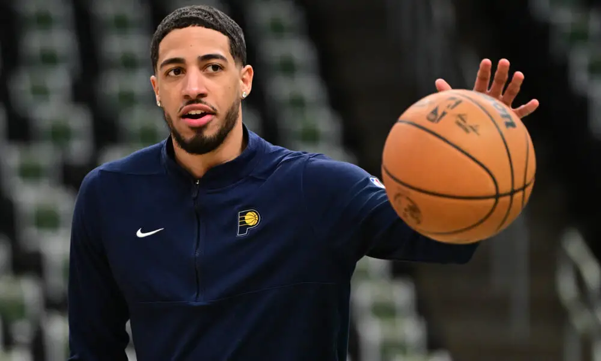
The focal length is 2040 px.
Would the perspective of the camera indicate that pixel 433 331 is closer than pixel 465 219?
No

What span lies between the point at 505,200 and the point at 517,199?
65mm

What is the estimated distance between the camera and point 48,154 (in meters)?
17.9

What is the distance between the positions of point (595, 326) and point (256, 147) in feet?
29.2

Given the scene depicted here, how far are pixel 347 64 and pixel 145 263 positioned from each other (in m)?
18.8

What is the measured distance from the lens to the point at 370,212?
5.48m

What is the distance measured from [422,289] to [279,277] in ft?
42.2

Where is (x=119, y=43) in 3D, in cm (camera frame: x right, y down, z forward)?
(-192, -145, 2164)

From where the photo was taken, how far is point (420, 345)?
15.2 meters

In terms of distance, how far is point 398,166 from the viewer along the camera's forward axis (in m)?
4.98

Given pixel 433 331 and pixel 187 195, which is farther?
pixel 433 331

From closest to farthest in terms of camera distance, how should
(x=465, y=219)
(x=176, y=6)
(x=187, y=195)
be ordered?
(x=465, y=219)
(x=187, y=195)
(x=176, y=6)

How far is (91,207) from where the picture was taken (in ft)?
19.8

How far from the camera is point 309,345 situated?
18.3ft

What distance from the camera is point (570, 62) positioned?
19.7m

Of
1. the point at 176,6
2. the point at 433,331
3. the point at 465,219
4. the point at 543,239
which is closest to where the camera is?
the point at 465,219

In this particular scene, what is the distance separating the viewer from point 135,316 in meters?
5.80

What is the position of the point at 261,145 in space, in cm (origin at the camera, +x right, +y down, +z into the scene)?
(-11, -10, 599)

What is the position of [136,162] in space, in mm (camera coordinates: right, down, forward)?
(-494, -55, 6125)

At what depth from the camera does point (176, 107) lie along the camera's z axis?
568cm

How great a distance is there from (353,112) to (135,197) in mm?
16663

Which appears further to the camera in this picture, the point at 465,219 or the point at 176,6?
the point at 176,6

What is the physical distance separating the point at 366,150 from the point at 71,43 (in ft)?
10.8
